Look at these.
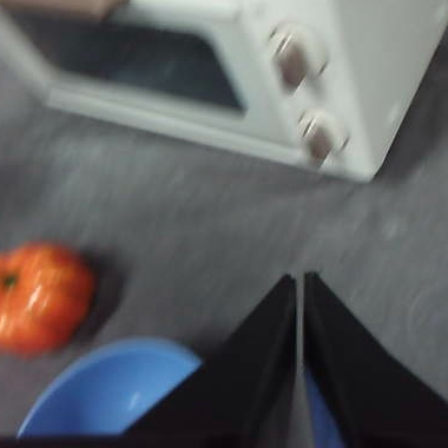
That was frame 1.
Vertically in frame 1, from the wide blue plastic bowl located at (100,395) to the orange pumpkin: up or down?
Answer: up
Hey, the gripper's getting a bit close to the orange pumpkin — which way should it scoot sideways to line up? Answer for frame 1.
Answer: left
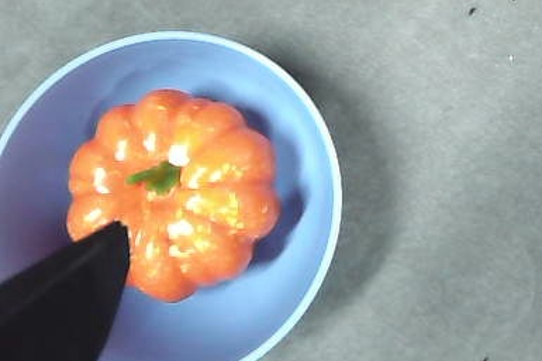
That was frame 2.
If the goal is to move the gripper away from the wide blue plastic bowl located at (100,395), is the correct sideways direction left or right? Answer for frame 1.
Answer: right
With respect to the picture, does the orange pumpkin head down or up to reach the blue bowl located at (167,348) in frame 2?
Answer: down
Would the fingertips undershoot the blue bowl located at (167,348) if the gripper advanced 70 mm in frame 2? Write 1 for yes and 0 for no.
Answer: 1
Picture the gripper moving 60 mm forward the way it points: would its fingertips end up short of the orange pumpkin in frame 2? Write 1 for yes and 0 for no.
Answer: 1
